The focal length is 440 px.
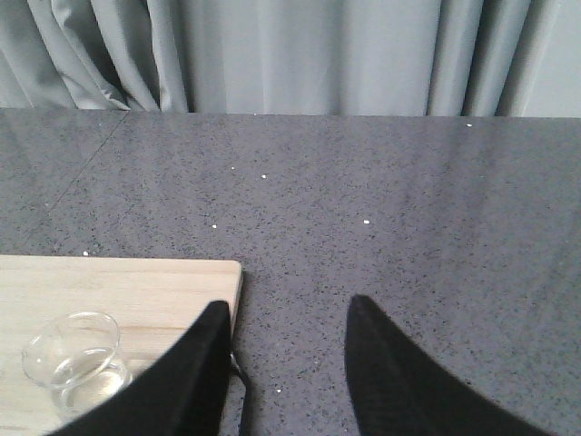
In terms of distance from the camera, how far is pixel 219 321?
0.323 ft

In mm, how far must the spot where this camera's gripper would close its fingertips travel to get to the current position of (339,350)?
225

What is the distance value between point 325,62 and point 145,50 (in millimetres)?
243

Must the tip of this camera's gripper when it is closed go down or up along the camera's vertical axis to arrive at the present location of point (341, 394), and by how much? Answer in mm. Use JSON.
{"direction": "down", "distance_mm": 93}

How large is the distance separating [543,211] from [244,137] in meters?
0.358

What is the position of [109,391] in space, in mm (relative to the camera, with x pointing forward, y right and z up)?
(283, -116, -116)

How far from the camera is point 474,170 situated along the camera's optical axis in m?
0.518

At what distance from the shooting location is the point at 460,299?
1.200 ft

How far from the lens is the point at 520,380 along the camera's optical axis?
30.8 centimetres

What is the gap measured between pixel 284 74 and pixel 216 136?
0.126 meters

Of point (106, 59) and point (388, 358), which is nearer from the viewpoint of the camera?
point (388, 358)

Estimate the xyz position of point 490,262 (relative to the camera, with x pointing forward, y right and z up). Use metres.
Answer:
(0.399, 0.175, -0.048)

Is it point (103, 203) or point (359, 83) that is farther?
point (359, 83)

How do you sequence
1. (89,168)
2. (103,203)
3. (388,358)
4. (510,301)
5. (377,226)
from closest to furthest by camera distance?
(388,358) < (510,301) < (377,226) < (103,203) < (89,168)

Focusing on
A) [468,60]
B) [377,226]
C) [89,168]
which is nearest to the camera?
[377,226]

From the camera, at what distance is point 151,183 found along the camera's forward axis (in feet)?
1.652

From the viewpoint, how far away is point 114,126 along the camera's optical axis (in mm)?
614

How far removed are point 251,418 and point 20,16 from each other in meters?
0.586

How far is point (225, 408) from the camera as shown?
11.60 inches

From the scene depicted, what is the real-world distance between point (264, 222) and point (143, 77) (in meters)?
0.315

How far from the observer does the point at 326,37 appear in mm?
582

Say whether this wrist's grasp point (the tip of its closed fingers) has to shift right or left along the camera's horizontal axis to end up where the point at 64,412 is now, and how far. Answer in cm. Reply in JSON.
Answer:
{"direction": "left", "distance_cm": 13.7}

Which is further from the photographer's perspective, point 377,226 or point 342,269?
point 377,226

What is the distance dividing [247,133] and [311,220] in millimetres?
200

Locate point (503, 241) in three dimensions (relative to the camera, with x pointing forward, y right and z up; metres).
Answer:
(0.421, 0.197, -0.031)

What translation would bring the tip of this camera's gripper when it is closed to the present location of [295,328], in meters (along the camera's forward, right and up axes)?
(0.226, 0.000, -0.061)

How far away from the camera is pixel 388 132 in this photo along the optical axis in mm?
595
